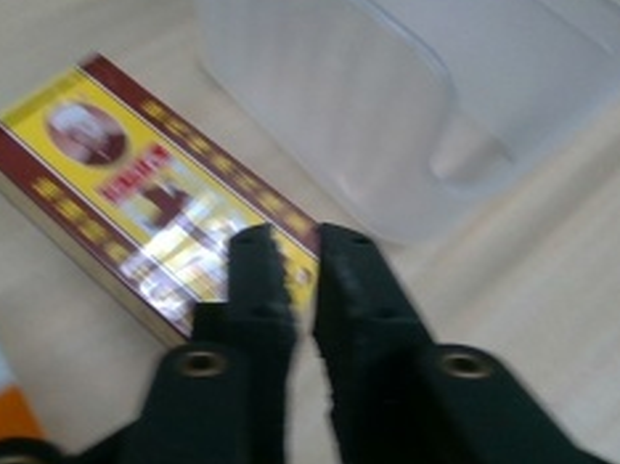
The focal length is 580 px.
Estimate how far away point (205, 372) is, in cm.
7.1
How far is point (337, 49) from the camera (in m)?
0.165
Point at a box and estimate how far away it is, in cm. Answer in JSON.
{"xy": [131, 189], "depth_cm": 19.4}
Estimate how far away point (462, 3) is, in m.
0.236
